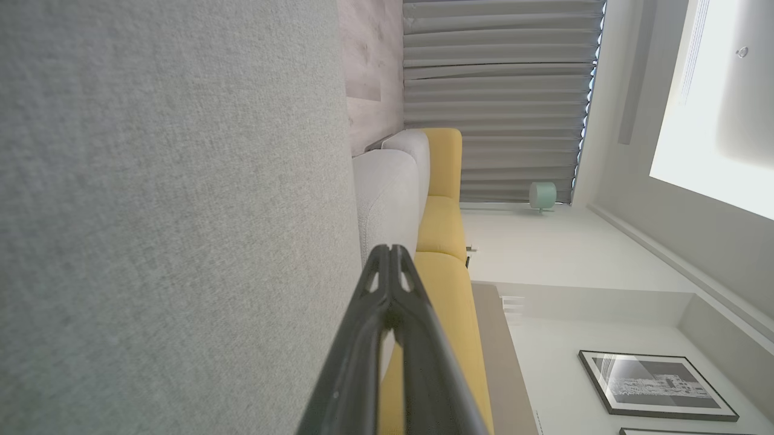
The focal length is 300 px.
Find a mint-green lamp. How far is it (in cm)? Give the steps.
Location: (542, 194)
Opposite edges: (542, 182), (542, 212)
Size in pixels = 212 - 182 = 30 px
Physical size: about 31.9 cm
Depth = focal length * physical size / size in pixels = 300 * 31.9 / 30 = 319.0 cm
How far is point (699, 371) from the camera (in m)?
1.53
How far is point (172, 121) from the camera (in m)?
0.12
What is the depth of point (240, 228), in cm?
15.9
